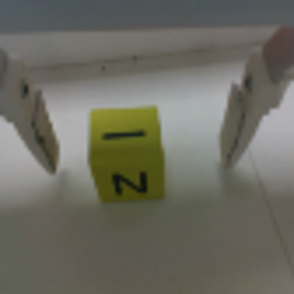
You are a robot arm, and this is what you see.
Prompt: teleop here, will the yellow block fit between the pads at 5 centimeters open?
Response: yes

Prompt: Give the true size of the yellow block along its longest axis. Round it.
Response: 4 centimeters

